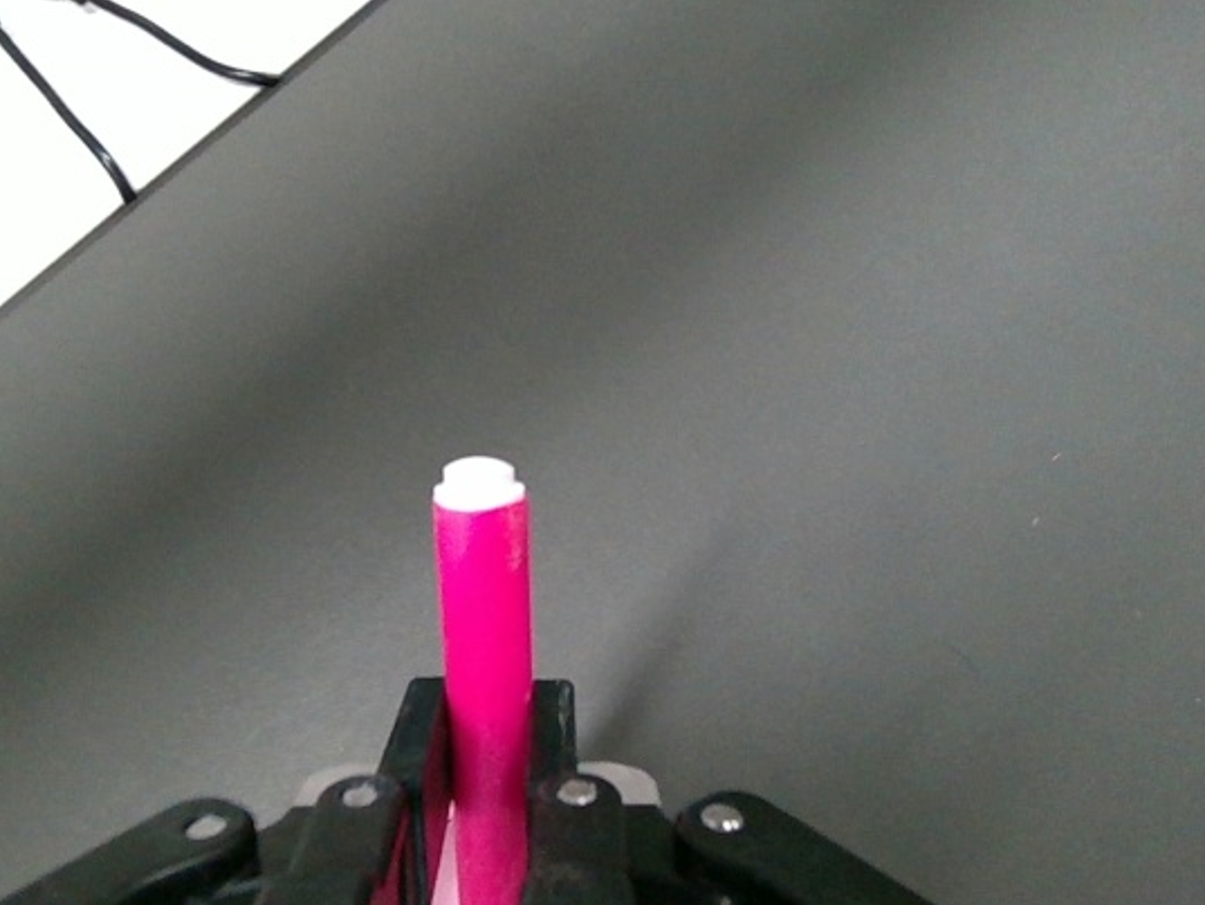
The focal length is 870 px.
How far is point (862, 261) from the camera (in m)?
0.353
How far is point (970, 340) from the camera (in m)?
0.339
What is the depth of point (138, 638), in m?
0.308
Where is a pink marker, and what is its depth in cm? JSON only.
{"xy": [479, 504], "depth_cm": 13.6}
